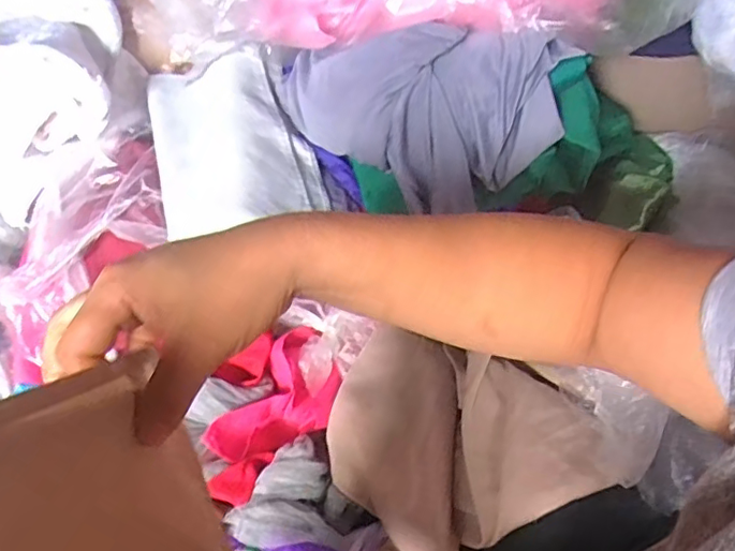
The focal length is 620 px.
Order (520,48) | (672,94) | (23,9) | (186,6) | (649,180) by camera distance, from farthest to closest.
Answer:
(23,9) → (186,6) → (672,94) → (649,180) → (520,48)

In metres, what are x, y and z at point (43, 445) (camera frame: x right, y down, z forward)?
(-0.126, 0.067, 0.243)

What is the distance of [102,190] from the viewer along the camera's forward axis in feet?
2.418

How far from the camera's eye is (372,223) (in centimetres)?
33.1

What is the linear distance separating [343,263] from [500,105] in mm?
335

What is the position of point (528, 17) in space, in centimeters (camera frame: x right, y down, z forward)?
(15.2, -24.2, 58.4)

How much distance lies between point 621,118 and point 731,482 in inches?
22.54

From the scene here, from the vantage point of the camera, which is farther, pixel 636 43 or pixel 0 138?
pixel 0 138

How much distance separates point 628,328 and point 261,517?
43.2 cm

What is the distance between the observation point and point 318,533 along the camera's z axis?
617 millimetres

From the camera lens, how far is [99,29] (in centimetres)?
93.8

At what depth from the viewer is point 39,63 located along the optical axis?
741mm

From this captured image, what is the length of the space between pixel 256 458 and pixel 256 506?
0.068 meters

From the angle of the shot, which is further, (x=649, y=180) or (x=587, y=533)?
(x=649, y=180)

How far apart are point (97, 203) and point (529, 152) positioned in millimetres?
488

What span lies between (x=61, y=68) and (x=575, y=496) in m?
0.705

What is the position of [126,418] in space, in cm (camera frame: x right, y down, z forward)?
(-11.3, 6.8, 29.2)

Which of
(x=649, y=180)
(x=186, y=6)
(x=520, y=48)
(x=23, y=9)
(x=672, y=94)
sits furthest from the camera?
(x=23, y=9)

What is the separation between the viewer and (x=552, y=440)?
531 mm

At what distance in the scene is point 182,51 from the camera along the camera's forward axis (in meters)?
0.747

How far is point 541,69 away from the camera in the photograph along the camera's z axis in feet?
1.889

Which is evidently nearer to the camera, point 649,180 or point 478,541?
point 478,541

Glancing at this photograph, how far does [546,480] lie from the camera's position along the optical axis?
1.642ft
